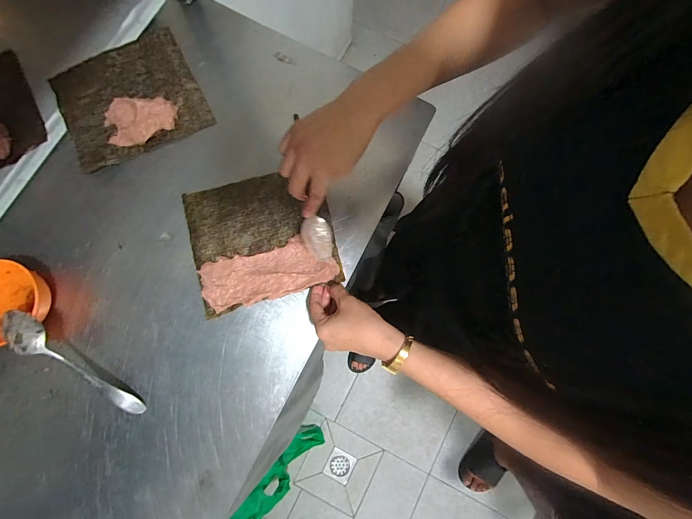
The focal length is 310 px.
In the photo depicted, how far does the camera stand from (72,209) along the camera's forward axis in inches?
17.68

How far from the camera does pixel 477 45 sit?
31.2 centimetres

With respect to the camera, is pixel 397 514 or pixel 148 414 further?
pixel 397 514

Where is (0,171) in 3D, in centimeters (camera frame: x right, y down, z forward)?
(-51.4, -13.1, 46.3)

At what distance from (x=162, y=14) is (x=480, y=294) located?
0.78 m

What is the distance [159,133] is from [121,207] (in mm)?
124

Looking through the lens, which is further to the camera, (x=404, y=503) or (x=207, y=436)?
(x=404, y=503)

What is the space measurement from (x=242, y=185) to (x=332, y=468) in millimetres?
1115

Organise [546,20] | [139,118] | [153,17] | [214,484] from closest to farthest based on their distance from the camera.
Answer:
1. [546,20]
2. [214,484]
3. [139,118]
4. [153,17]

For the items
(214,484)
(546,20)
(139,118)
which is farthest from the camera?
(139,118)

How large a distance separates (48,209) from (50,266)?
8.5cm

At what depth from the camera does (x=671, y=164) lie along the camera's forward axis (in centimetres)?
12.8

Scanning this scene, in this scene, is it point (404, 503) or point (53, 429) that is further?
point (404, 503)

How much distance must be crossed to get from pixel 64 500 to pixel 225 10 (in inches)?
29.00

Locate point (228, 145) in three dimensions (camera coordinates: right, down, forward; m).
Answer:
(-0.180, -0.175, 0.476)

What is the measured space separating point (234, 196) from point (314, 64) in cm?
24.9

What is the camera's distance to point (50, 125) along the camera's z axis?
468mm

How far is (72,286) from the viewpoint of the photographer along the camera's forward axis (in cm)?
42.9

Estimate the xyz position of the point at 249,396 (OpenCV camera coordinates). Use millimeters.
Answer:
(-128, 182, 414)

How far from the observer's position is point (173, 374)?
0.41 meters

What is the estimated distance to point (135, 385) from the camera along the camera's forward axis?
1.340 feet

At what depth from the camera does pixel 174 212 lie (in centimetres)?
45.1

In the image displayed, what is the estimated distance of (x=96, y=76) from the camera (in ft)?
1.59
